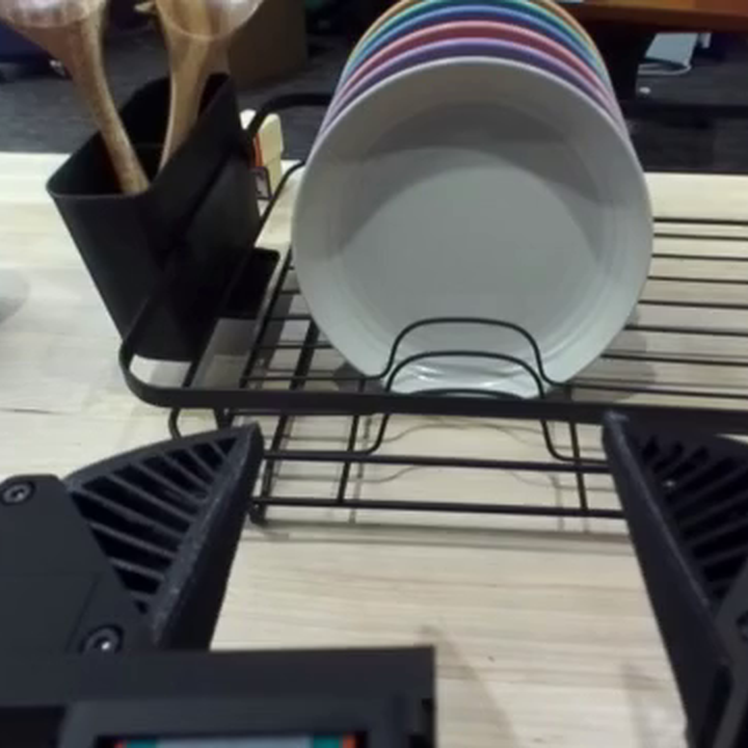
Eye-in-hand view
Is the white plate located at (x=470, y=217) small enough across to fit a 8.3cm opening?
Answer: Nope.
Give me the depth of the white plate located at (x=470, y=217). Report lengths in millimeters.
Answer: About 385mm from the camera.
